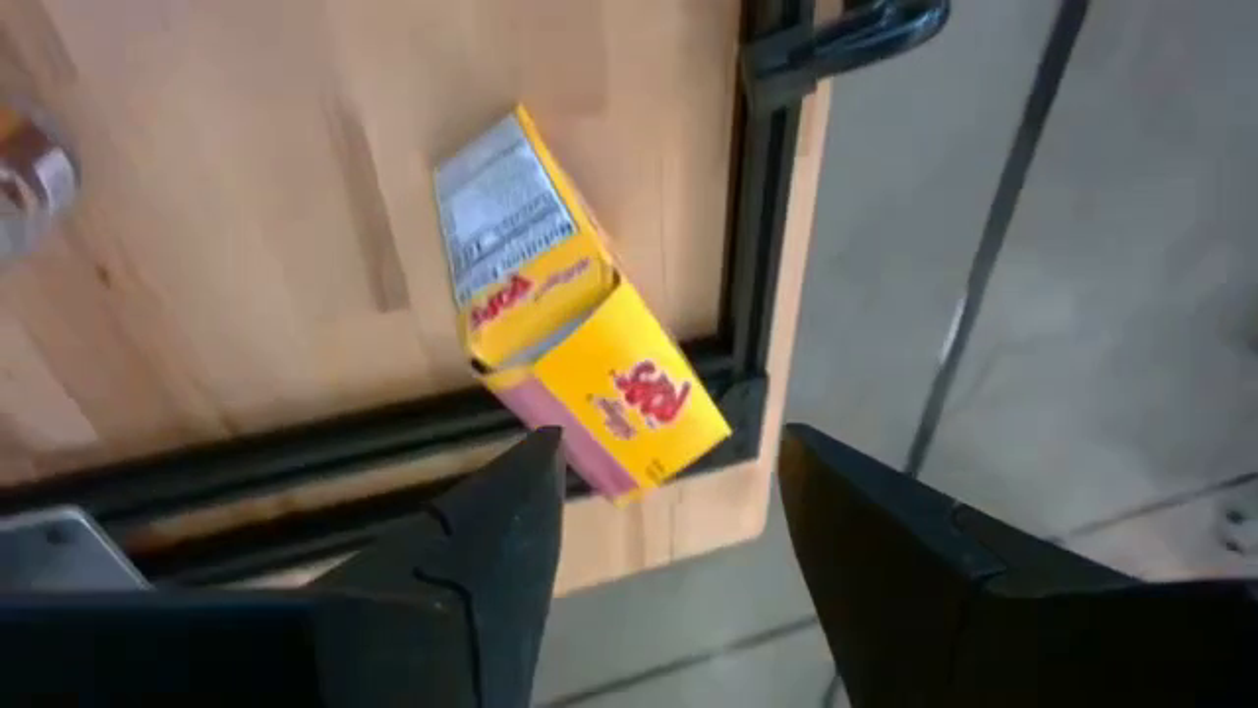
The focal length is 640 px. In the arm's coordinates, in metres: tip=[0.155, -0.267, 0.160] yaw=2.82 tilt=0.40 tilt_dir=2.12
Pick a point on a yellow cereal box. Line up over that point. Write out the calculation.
Yellow cereal box: at (578, 360)
Going straight down, the gripper lands at: (616, 329)
Error right in the picture ≈ -0.009 m
Error up in the picture ≈ -0.006 m
Picture right, in the arm's axes = (cos(yaw), sin(yaw)) = (cos(2.82), sin(2.82)) = (-0.949, 0.316)
Picture up, in the arm's axes = (-sin(yaw), cos(yaw)) = (-0.316, -0.949)
Move = error right × picture right + error up × picture up = -0.009 × (-0.949, 0.316) + (-0.006) × (-0.316, -0.949) = (0.010, 0.003) m
New position = tip + move = (0.155, -0.267) + (0.010, 0.003) = (0.165, -0.264) m
Distance to move = √(0.010² + 0.003²) = 0.010 m
Lined up to begin with (within 0.02 m)? 0.010 < 0.02, so yes
